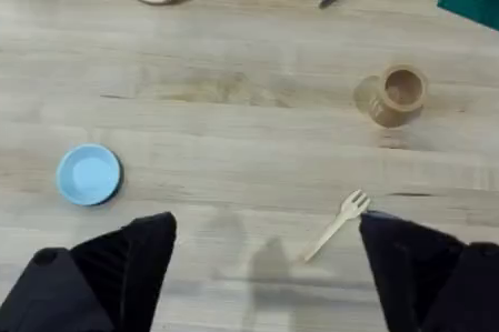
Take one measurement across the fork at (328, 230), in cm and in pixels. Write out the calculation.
Actual span ≈ 11.2 cm
Endpoints: (303, 257), (366, 193)
Span in the image = √((366 - 303)² + (257 - 193)²) = 90 px
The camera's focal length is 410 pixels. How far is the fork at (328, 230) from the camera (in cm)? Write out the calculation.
Distance from the camera = focal length × actual span / span in the image = 410 × 11.2 / 90 = 51.0 cm
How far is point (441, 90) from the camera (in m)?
0.53
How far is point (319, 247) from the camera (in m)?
0.50
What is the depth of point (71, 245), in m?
0.51
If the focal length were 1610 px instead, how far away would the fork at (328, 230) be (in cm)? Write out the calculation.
Distance from the camera = focal length × actual span / span in the image = 1610 × 11.2 / 90 = 200.4 cm
